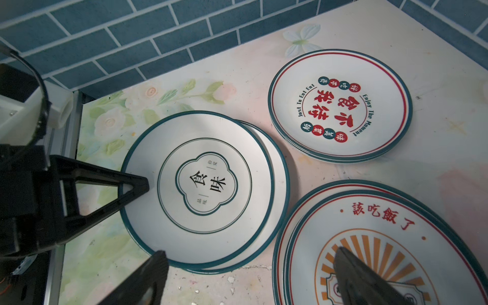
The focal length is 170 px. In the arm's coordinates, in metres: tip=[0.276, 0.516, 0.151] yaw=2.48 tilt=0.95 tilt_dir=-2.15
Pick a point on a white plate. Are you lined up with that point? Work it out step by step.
White plate: pixel (260, 244)
Where the gripper would land if it went straight down: (257, 256)
Error right in the image ~ 0.003 m
Error up in the image ~ 0.012 m
Image right, in the arm's axes = (cos(yaw), sin(yaw)) = (cos(2.48), sin(2.48)) = (-0.789, 0.614)
Image up, in the arm's axes = (-sin(yaw), cos(yaw)) = (-0.614, -0.789)
Move = error right * image right + error up * image up = 0.003 * (-0.789, 0.614) + 0.012 * (-0.614, -0.789) = (-0.010, -0.008) m
Target = tip + move = (0.276, 0.516) + (-0.010, -0.008) = (0.266, 0.508) m
Length of the move = sqrt((-0.010)**2 + (-0.008)**2) = 0.013 m
Lined up (within 0.02 m)? 0.013 < 0.02, so yes
